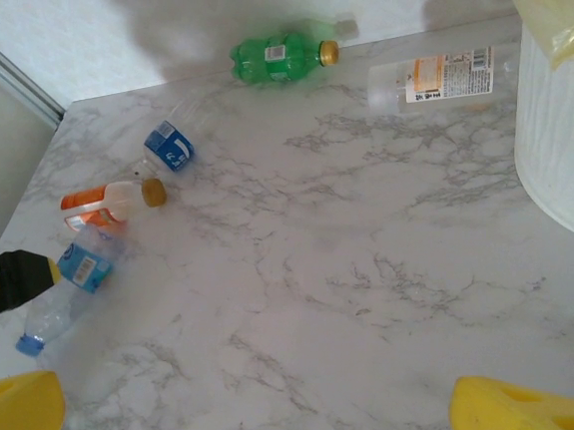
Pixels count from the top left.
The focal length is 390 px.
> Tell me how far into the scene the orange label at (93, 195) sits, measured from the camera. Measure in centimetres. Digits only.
58.1
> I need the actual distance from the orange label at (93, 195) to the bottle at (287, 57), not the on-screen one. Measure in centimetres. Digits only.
34.1
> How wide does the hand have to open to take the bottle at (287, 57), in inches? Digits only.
2.4
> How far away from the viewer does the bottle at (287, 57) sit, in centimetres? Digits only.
53.6
